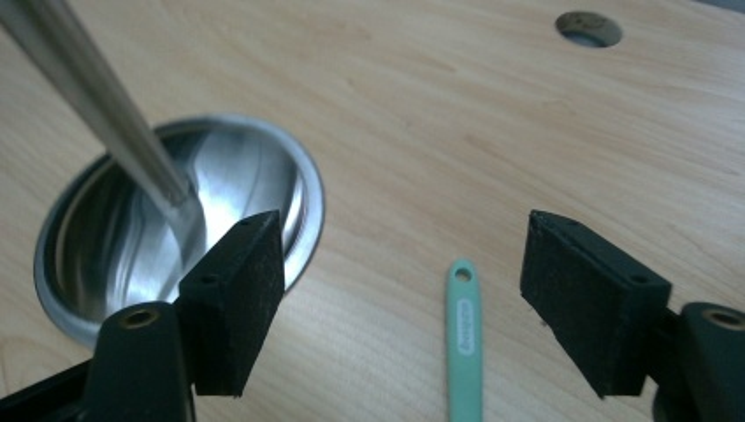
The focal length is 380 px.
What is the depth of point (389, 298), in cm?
17.9
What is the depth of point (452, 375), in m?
0.16
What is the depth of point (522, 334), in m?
0.17
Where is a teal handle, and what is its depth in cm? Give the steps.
Position in the image: (464, 294)
Opposite edges: (449, 340), (480, 339)
Span in the image = √((480 − 449)² + (340 − 339)²) = 31 px
Actual span ≈ 1.4 cm
Distance = focal length × actual span / span in the image = 380 × 1.4 / 31 = 17.2 cm
